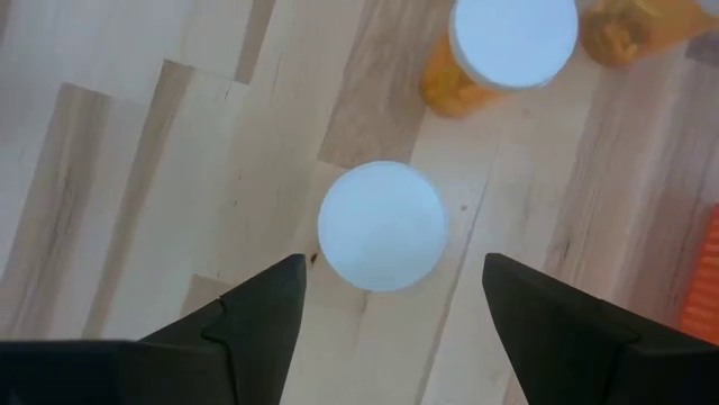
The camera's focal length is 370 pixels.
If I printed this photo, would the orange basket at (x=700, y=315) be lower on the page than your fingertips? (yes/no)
yes
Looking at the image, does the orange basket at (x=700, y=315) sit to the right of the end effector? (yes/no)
yes
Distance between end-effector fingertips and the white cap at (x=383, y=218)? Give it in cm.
about 2.0 cm
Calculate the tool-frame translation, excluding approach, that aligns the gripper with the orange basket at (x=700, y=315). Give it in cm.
right 16.7 cm, then down 6.5 cm
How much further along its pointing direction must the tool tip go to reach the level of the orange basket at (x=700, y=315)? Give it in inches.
about 2.4 in
